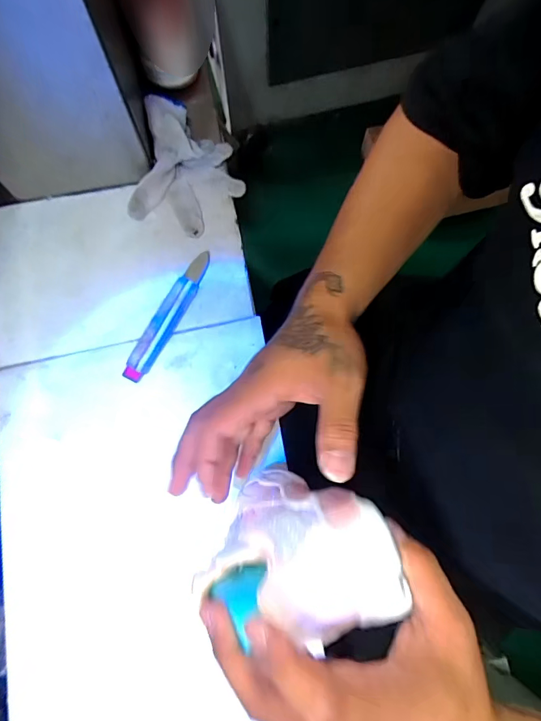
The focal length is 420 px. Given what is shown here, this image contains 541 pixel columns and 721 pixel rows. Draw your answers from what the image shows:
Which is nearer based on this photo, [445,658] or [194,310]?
[445,658]

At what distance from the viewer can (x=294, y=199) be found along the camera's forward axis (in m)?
1.344

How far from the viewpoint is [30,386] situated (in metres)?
0.457

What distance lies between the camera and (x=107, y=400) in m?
0.463

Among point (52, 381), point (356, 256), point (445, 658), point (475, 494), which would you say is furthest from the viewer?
point (52, 381)

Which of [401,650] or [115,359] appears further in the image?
[115,359]

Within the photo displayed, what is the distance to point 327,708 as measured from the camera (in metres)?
0.181

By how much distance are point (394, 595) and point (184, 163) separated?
0.490 metres

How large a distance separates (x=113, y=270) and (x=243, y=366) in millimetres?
192

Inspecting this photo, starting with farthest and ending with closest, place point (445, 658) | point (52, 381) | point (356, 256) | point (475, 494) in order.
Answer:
1. point (52, 381)
2. point (356, 256)
3. point (475, 494)
4. point (445, 658)

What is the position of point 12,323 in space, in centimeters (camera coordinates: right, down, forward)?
(-28.5, -4.1, 46.5)

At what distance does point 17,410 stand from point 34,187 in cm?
25.7

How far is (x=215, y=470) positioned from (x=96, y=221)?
0.361 meters

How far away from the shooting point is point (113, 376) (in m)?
0.463

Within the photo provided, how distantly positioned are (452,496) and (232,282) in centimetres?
31.1

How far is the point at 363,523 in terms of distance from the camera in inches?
9.85

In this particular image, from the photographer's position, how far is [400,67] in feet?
3.867

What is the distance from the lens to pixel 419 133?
32.7cm

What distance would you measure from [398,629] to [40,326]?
17.48 inches

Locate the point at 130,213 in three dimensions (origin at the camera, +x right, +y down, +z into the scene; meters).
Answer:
(-0.160, -0.168, 0.481)

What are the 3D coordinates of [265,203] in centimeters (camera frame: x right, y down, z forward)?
(-1.7, -49.1, 131.8)

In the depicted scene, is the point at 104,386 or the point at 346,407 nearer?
the point at 346,407

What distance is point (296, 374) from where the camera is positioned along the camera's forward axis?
274mm
